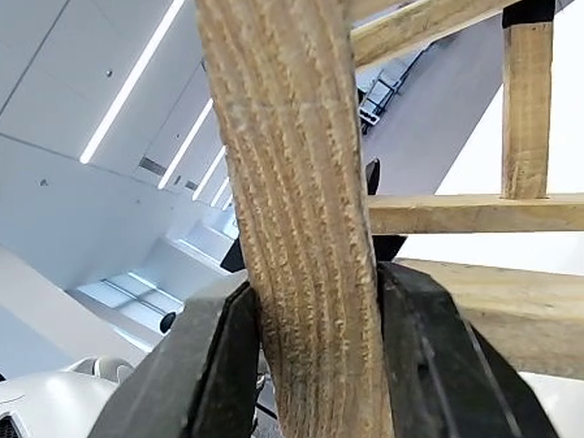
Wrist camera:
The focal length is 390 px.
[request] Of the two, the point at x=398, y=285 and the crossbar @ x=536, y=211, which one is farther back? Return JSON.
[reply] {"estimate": "crossbar @ x=536, y=211"}
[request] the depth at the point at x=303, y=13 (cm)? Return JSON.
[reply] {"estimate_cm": 8.4}
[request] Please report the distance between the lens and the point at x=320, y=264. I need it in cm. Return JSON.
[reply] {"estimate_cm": 8.7}
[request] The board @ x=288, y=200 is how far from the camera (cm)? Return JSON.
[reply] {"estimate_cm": 8.6}
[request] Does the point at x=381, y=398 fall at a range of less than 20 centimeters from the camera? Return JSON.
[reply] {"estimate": true}
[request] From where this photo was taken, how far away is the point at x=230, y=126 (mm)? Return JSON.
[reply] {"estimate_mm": 89}
